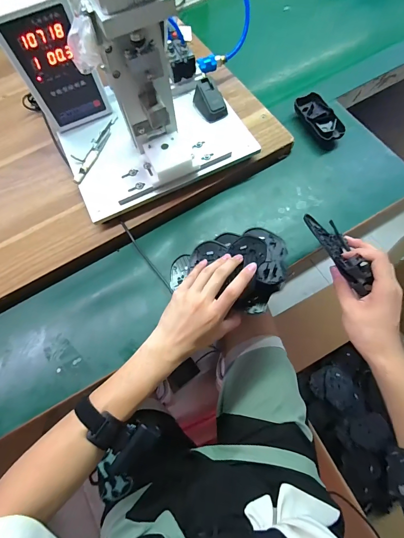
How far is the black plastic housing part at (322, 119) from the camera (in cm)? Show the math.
Opposite edges: (301, 96), (339, 139)
Physical span across the line of sight ≈ 10.7 cm
Span in pixels = √((339 − 301)² + (139 − 96)²) = 57 px
Focal length ≈ 290 px
Distance = focal length × physical span / span in pixels = 290 × 10.7 / 57 = 54.4 cm
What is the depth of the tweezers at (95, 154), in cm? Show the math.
Opposite edges: (117, 116), (73, 179)
Physical span across the line of sight ≈ 13.4 cm
Span in pixels = √((117 − 73)² + (179 − 116)²) = 77 px
Distance = focal length × physical span / span in pixels = 290 × 13.4 / 77 = 50.5 cm
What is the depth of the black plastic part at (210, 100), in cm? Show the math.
Opposite edges: (198, 80), (224, 117)
Physical span across the line of sight ≈ 7.9 cm
Span in pixels = √((224 − 198)² + (117 − 80)²) = 45 px
Distance = focal length × physical span / span in pixels = 290 × 7.9 / 45 = 50.9 cm
